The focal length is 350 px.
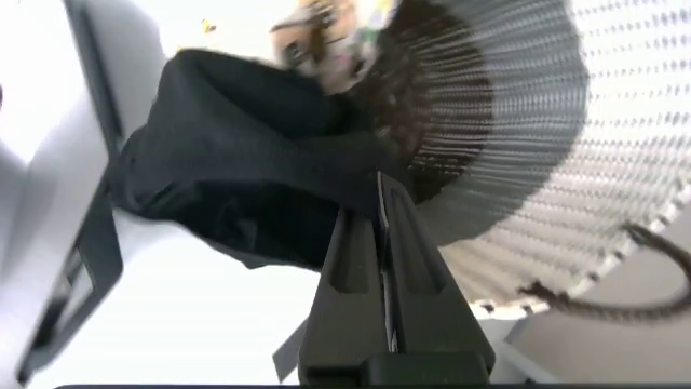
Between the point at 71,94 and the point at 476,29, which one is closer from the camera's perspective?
the point at 71,94

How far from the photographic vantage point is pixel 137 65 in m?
0.543

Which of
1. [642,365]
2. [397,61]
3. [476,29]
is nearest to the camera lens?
[476,29]

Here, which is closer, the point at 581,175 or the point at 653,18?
the point at 653,18

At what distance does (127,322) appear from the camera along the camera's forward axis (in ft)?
2.063

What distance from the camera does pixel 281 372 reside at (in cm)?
70.7

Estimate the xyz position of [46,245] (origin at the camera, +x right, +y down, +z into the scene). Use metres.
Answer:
(-0.310, 0.052, 0.361)

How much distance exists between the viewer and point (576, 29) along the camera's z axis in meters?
0.439

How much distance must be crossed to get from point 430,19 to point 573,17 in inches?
7.79

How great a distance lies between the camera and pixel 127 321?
62.8 centimetres

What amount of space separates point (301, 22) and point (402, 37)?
1.517ft

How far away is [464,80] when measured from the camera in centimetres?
62.5

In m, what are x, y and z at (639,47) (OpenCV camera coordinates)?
(0.350, -0.176, 0.408)

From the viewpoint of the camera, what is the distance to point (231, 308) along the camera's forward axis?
691 mm

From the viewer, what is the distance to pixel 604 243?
333 mm

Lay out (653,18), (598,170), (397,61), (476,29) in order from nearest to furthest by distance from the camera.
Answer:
(653,18) < (598,170) < (476,29) < (397,61)

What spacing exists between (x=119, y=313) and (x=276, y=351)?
12.30 inches

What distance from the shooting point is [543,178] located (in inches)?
18.80

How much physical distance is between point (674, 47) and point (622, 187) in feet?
0.543

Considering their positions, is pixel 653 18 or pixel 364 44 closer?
pixel 364 44

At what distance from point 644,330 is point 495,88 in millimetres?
705

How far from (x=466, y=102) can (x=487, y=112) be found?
0.043m

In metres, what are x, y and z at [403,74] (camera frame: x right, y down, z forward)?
(0.113, -0.230, 0.659)
